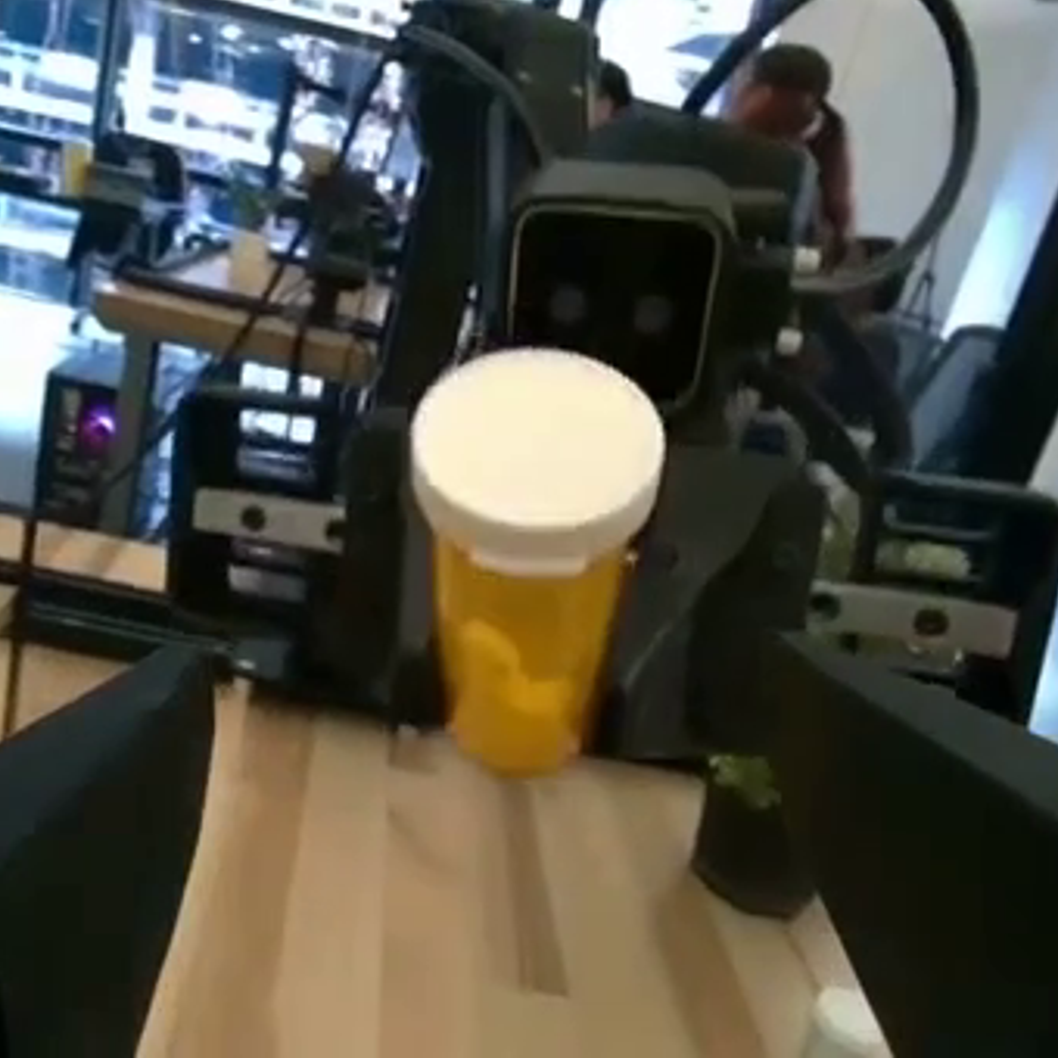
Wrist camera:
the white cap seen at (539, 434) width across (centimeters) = 2.6
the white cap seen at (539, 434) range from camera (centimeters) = 10.8
